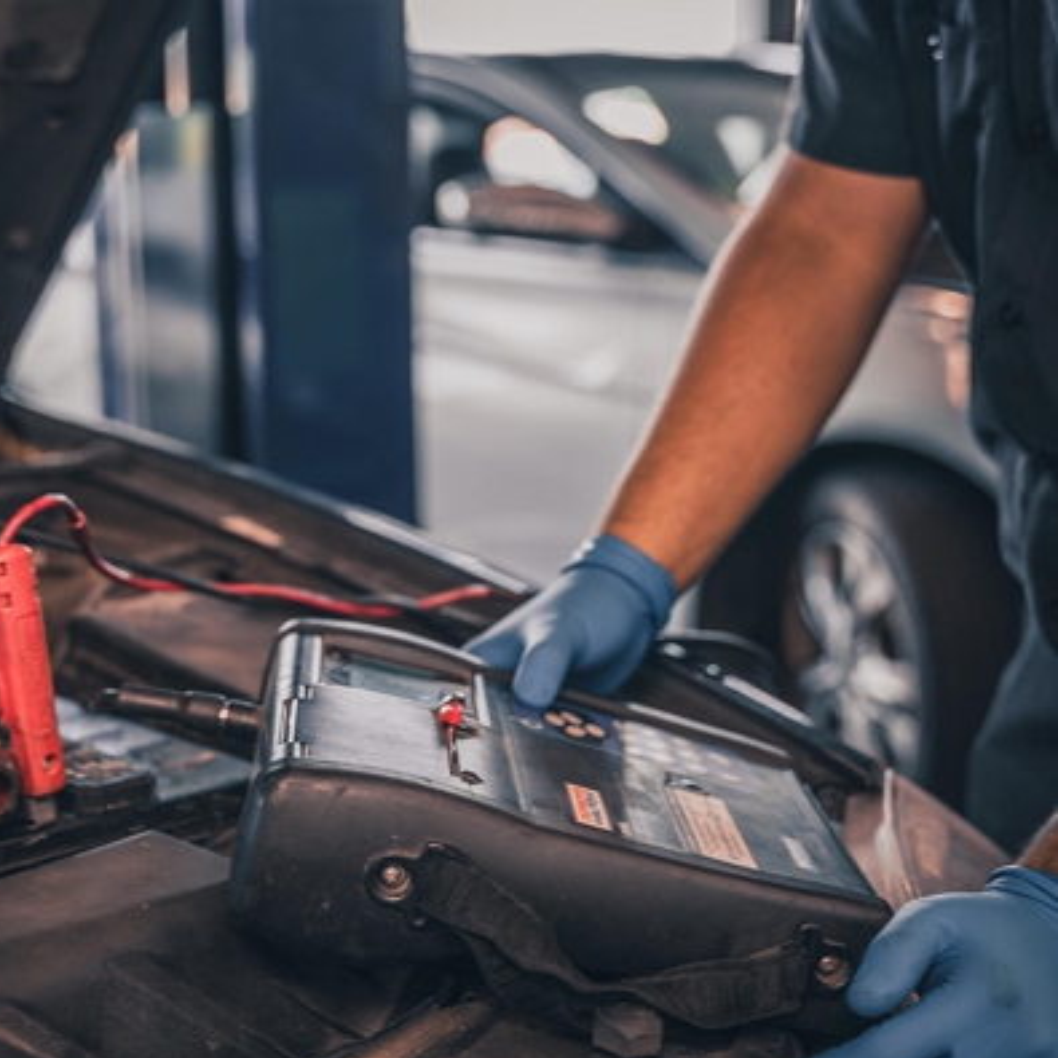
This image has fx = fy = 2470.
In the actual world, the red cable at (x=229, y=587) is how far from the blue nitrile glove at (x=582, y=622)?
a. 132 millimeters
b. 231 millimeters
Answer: b. 231 millimeters
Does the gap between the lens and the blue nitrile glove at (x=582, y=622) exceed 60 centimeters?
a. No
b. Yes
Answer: b. Yes
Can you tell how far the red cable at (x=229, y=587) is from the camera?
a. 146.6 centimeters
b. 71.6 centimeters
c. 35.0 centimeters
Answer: a. 146.6 centimeters
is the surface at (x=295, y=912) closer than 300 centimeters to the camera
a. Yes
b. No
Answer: a. Yes
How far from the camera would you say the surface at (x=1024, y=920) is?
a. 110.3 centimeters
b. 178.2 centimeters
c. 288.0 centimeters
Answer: a. 110.3 centimeters
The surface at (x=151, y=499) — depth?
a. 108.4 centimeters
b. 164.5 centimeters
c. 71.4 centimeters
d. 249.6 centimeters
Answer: b. 164.5 centimeters
